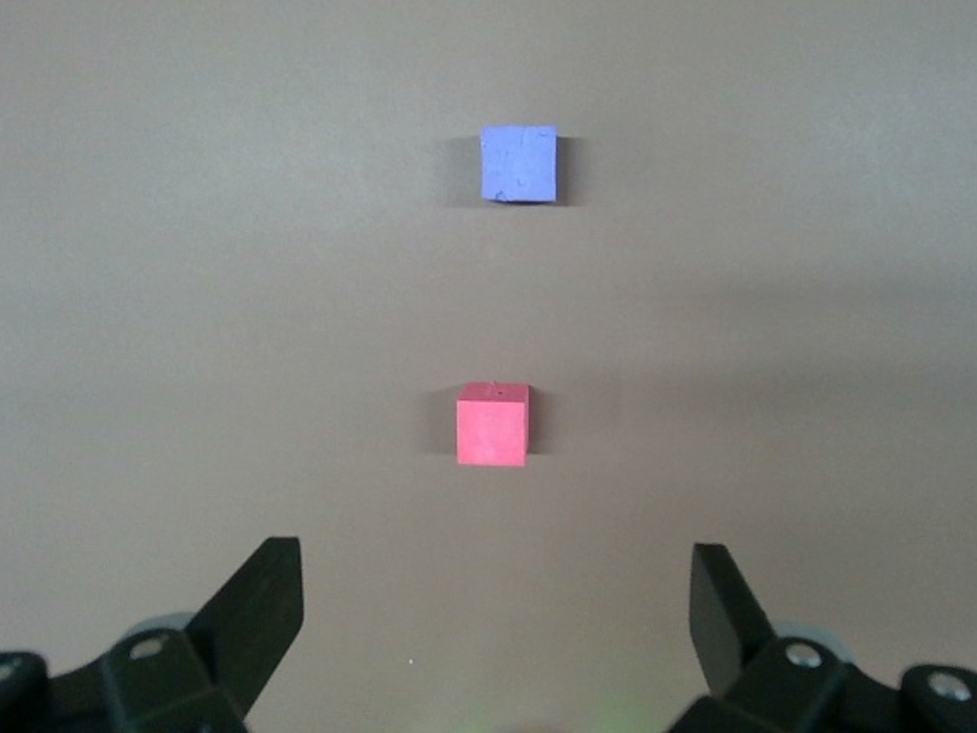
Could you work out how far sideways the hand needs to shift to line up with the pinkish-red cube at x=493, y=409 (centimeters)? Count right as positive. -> -3.0
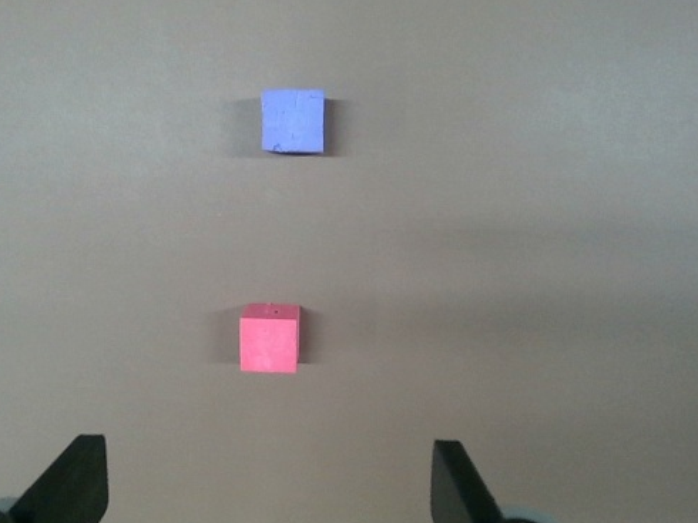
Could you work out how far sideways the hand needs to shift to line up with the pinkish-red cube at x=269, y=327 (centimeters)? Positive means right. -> -2.7
